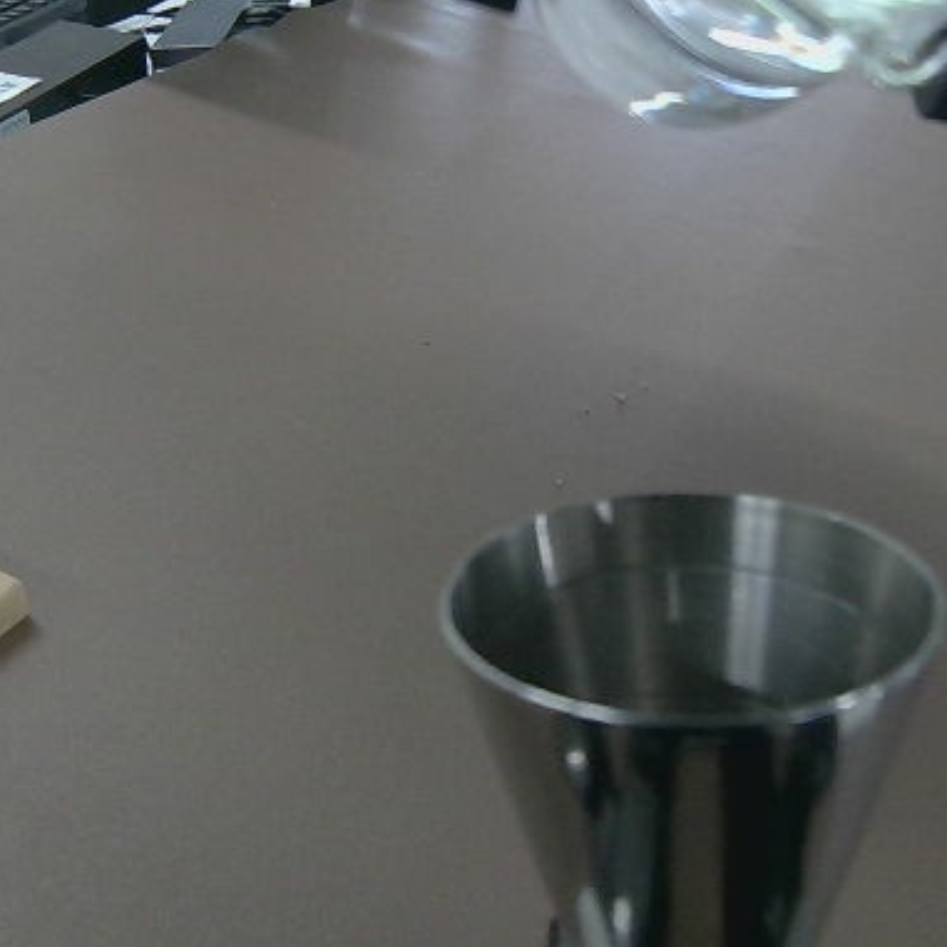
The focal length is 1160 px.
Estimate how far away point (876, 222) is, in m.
0.786
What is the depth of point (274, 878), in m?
0.344
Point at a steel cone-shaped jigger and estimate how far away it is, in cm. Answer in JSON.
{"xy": [689, 677], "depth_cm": 14.3}
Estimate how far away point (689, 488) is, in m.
0.538
